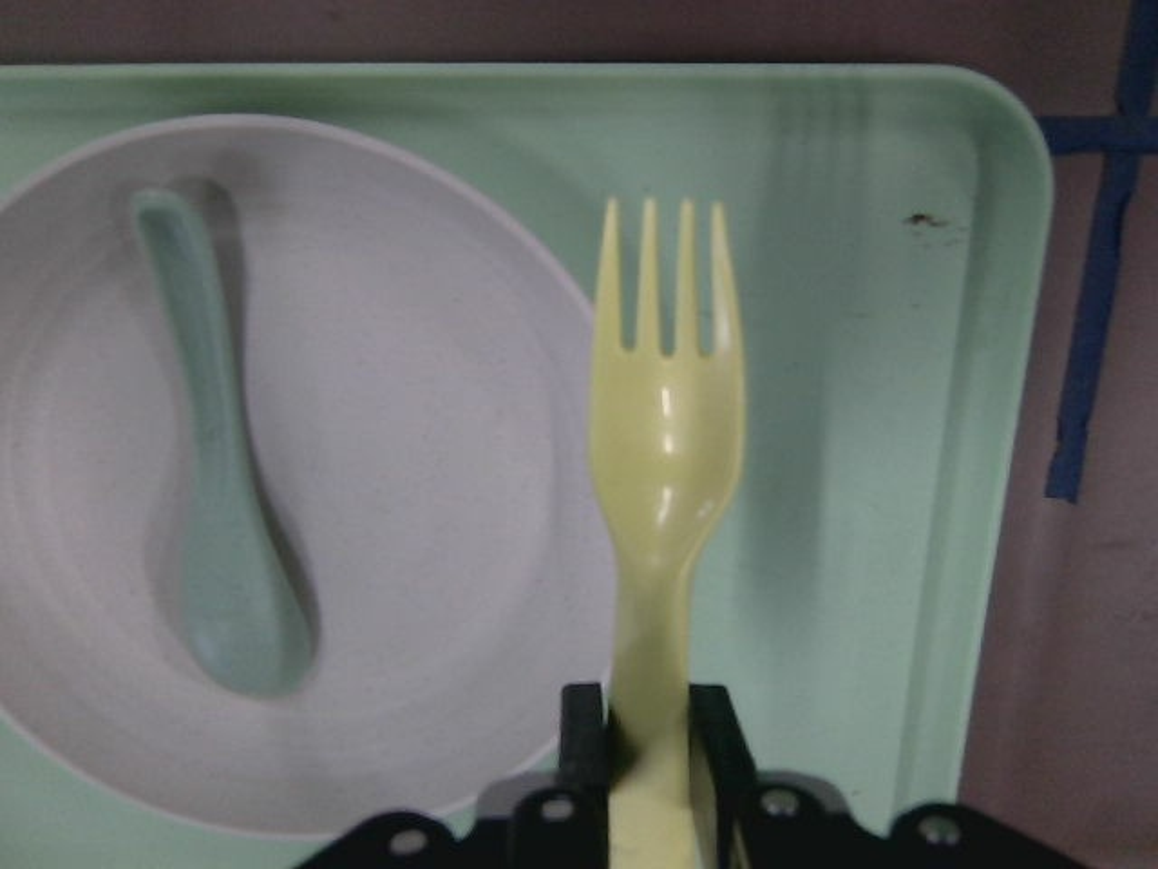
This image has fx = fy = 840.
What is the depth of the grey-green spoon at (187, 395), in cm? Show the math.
Actual size ≈ 14.4 cm
Edge pixels: (136, 195), (263, 693)
Size in pixels = √((263 - 136)² + (693 - 195)²) = 514 px
Depth = focal length · actual size / size in pixels = 840 · 14.4 / 514 = 23.5 cm
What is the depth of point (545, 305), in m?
0.21
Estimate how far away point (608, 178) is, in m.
0.22
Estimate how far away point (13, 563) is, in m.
0.23
